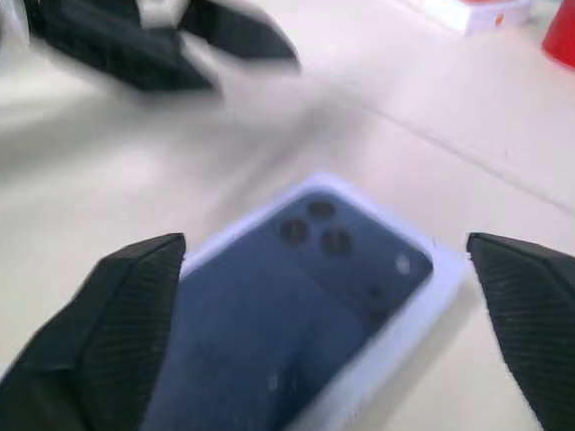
Question: Quick check: how far is the spot at pixel (472,252) from the spot at pixel (95,53)? (in millimeters) Reply in plain English.
Answer: The distance separating the spot at pixel (472,252) and the spot at pixel (95,53) is roughly 140 millimetres.

Question: How far does the camera sit from the spot at pixel (145,243)? (in millimeters) Reply in plain English.
Answer: The image puts the spot at pixel (145,243) at a depth of 88 millimetres.

Question: Guess how far the spot at pixel (494,162) is from the lens. (in millimeters) Reply in plain English.
Answer: The spot at pixel (494,162) lies at roughly 265 millimetres from the camera.

Question: What's the distance to the spot at pixel (472,252) from the camera position? (in millimeters) Reply in plain English.
Answer: The z-distance from the camera to the spot at pixel (472,252) is 98 millimetres.

Question: Depth of the spot at pixel (527,253) from the viewer? (in millimeters) Reply in plain English.
Answer: The spot at pixel (527,253) lies at roughly 78 millimetres from the camera.

Question: Is the spot at pixel (544,357) in excess of 200 millimetres from the lens? True or false?
Answer: false

